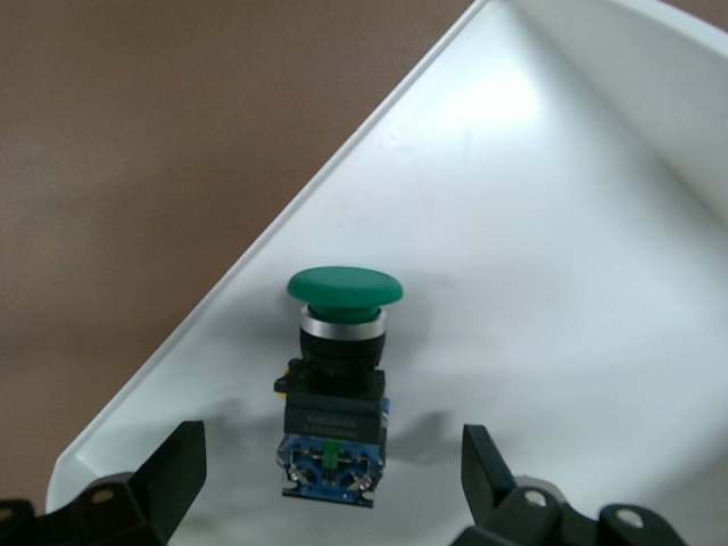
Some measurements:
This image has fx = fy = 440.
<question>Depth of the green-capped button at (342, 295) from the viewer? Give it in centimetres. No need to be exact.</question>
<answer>16 cm.</answer>
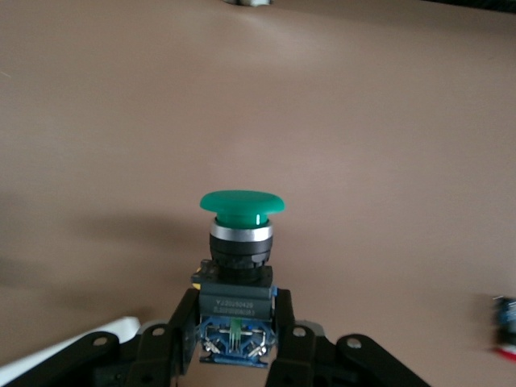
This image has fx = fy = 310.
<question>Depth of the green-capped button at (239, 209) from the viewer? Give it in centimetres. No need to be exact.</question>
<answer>15 cm.</answer>
